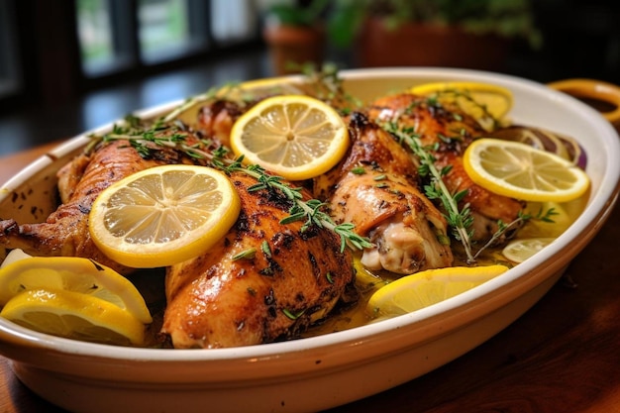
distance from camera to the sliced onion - 588 millimeters
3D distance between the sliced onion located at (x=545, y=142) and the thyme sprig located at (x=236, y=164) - 195 millimeters
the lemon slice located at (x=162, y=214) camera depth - 435 millimeters
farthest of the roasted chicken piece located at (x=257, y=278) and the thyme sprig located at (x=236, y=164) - the thyme sprig
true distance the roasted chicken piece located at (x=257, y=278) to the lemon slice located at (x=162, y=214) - 49 millimeters
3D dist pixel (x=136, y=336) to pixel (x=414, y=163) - 183 millimeters
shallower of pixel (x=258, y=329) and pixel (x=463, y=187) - pixel (x=258, y=329)
